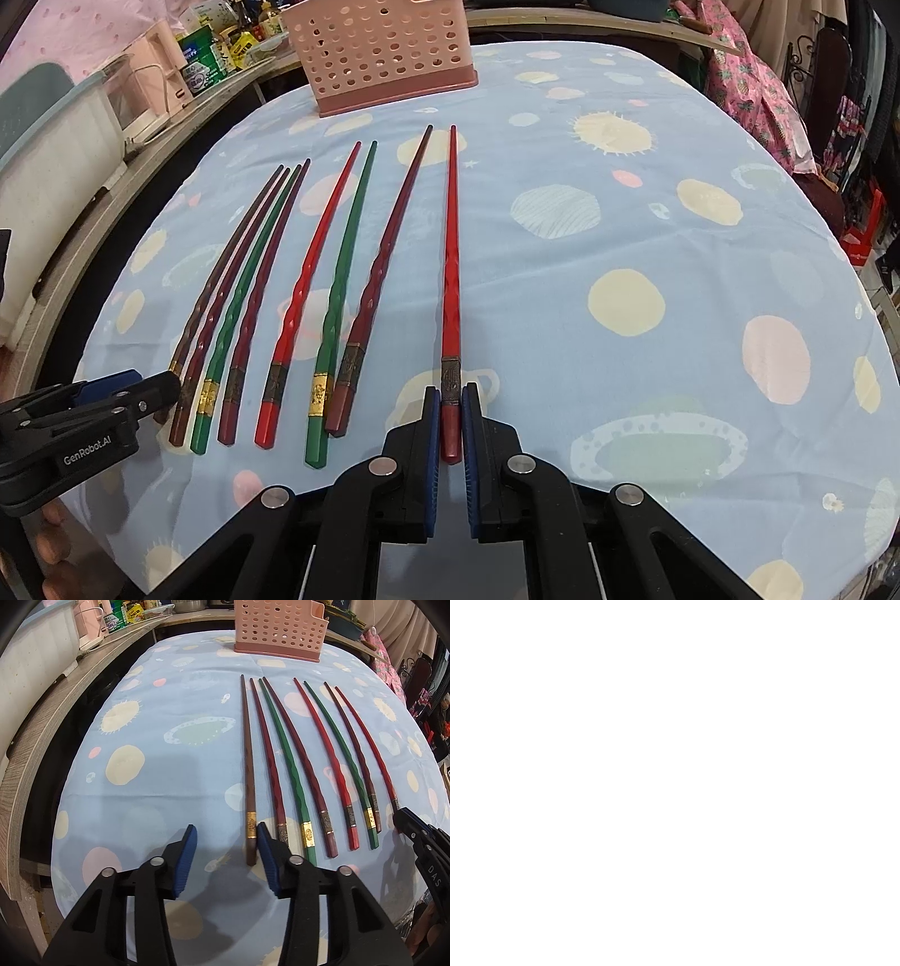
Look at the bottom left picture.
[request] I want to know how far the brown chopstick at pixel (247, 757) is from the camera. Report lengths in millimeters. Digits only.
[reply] 154
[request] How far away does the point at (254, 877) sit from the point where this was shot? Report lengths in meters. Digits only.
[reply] 0.110
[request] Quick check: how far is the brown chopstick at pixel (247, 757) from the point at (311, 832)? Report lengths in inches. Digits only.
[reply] 3.3
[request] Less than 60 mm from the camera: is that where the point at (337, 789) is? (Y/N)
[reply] N
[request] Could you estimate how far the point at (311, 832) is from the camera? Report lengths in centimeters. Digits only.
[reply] 11.9
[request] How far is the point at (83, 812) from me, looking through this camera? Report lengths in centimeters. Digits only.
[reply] 13.2
